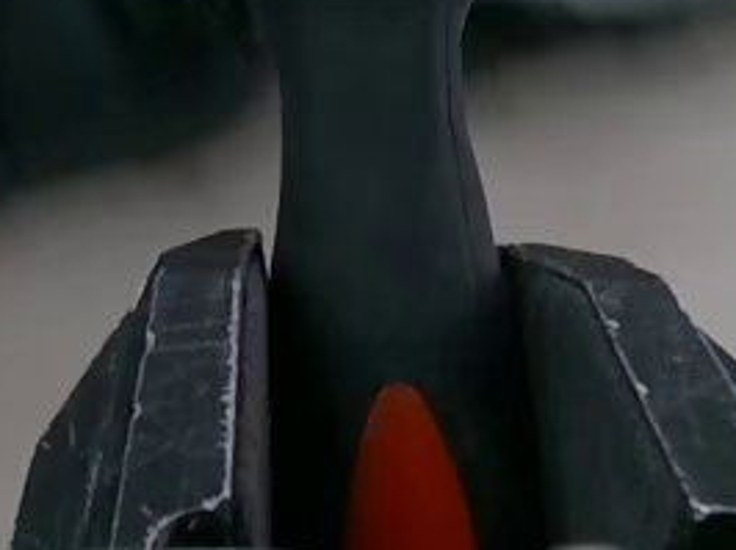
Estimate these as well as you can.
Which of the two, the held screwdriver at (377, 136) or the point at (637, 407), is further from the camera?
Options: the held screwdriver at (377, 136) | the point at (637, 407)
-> the held screwdriver at (377, 136)
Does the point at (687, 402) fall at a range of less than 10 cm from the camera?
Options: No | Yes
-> Yes
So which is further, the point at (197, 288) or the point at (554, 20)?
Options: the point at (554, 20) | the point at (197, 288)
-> the point at (554, 20)
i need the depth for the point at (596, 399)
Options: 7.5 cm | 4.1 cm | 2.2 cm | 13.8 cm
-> 7.5 cm
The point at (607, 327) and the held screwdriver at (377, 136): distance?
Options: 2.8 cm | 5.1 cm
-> 2.8 cm
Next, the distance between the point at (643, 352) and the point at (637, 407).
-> 0.7 cm
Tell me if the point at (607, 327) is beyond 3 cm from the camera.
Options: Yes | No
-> Yes
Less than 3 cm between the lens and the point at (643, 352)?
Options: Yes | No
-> No
